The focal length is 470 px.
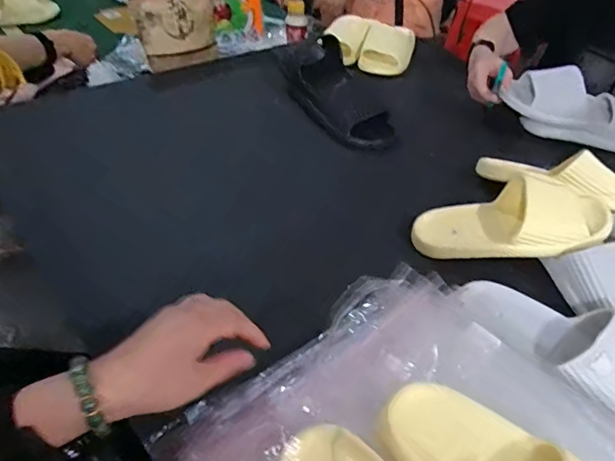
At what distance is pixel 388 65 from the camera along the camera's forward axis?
1.086 metres

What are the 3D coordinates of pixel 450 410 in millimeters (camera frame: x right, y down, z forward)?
(129, 162, 394)

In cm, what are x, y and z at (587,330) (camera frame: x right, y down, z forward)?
(31.8, 11.3, 49.3)

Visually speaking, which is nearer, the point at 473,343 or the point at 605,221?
the point at 473,343

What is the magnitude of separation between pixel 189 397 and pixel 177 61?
2.954ft

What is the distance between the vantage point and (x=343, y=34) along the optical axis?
1117mm

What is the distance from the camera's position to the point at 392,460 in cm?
36.6

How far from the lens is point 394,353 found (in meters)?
0.455

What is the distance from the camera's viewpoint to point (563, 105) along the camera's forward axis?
2.770 ft

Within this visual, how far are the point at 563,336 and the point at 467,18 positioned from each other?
1.261m

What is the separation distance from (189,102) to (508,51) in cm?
73.8

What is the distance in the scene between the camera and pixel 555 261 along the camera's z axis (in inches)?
22.56

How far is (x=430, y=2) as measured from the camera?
4.499ft

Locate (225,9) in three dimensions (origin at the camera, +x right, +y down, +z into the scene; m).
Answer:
(-0.172, -0.475, 1.126)

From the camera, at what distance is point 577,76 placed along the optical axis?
83.8 cm

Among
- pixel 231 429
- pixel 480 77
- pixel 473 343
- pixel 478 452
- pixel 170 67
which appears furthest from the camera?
pixel 170 67

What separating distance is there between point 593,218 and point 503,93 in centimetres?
35.4

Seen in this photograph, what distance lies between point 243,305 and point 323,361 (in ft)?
1.496

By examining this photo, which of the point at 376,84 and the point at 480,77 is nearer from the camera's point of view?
the point at 480,77

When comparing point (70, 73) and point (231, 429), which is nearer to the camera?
point (231, 429)

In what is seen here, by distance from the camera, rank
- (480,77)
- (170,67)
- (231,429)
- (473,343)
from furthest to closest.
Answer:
(170,67) > (480,77) > (473,343) > (231,429)

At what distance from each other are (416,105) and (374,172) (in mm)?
169

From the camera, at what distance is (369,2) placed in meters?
1.376
